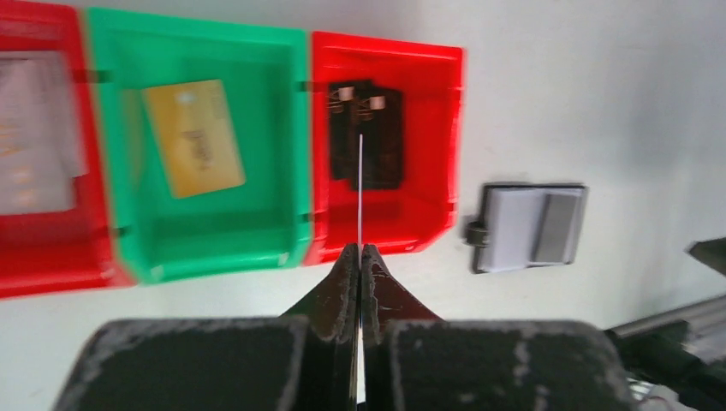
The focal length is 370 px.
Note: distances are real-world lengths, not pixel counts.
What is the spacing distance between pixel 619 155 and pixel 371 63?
37.6 cm

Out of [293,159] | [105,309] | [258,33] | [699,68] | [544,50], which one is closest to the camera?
[258,33]

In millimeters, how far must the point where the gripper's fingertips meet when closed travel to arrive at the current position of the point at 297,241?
124

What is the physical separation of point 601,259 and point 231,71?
1.704 ft

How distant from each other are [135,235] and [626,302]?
2.111ft

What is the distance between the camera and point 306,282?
0.36 meters

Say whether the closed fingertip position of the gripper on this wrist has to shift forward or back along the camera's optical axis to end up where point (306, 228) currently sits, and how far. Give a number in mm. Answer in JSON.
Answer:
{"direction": "forward", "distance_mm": 112}

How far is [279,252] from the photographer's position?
292 mm

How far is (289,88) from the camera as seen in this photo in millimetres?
245

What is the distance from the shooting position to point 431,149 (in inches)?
12.36

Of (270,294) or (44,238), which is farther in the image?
(270,294)

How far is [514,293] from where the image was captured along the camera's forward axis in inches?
18.24

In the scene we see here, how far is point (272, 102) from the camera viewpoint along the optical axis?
306 millimetres

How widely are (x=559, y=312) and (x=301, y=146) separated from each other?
44.3cm

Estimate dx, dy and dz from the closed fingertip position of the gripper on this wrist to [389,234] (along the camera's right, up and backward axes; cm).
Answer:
(2.4, -0.7, -18.7)

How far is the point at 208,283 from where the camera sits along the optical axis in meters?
0.33

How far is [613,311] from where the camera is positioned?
21.55 inches

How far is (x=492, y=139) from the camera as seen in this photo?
1.308 feet

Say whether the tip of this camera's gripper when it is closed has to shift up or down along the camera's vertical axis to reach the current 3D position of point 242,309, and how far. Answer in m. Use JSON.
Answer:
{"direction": "down", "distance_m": 0.077}

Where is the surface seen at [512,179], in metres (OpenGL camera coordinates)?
(0.169, 0.032, -0.421)

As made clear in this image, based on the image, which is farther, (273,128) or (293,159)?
(273,128)

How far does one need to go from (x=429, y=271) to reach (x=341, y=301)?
0.33 metres

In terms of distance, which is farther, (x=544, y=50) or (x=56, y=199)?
(x=544, y=50)

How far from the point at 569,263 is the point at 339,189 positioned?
337 millimetres

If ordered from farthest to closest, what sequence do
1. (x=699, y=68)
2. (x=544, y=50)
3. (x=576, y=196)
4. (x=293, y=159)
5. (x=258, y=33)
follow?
(x=699, y=68) > (x=576, y=196) > (x=544, y=50) > (x=293, y=159) > (x=258, y=33)

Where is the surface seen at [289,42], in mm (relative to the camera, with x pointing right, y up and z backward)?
(-47, 104, -230)

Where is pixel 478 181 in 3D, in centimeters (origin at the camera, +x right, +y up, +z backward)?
(12.4, 2.8, -40.4)
